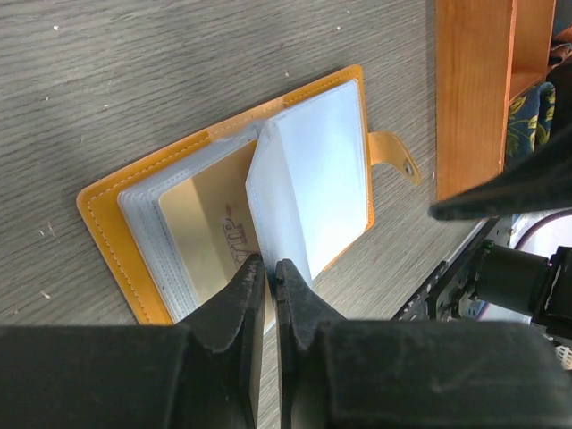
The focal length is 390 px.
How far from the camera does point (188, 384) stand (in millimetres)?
38

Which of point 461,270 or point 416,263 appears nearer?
point 416,263

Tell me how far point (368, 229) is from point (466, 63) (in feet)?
0.433

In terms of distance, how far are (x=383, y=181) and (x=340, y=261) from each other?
6.4 centimetres

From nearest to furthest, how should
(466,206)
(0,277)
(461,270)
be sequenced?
(0,277), (466,206), (461,270)

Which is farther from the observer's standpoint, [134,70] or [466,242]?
[466,242]

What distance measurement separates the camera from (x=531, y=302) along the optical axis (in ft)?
1.224

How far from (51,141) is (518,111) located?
28.4 centimetres

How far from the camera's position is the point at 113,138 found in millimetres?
132

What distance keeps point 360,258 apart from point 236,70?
0.156 meters

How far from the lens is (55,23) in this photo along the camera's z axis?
11.3 cm

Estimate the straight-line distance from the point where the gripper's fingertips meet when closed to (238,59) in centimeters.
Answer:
8.6

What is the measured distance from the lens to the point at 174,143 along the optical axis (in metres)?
0.148

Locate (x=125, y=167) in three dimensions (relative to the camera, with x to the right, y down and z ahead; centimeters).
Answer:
(-5.7, -1.7, 13.6)

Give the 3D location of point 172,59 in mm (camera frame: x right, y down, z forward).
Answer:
(-42, -57, 141)

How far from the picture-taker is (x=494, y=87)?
0.861ft

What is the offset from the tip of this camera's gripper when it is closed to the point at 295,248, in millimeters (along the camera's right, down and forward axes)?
(11, -3, 27)

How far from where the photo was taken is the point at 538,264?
382 mm

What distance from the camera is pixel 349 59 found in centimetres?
21.3

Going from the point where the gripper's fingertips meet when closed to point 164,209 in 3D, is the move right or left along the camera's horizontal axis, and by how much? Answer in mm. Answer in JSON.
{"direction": "left", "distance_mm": 34}

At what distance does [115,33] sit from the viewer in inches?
4.93

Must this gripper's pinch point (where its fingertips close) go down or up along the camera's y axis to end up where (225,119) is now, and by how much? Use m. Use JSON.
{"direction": "up", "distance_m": 0.059}

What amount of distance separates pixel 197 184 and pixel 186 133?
0.028 metres

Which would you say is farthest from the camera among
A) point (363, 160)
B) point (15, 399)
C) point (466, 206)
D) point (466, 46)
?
point (466, 46)

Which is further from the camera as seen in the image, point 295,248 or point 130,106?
point 295,248

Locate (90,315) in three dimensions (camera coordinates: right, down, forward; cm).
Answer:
(-7.2, 3.7, 13.9)

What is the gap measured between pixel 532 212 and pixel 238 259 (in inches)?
4.14
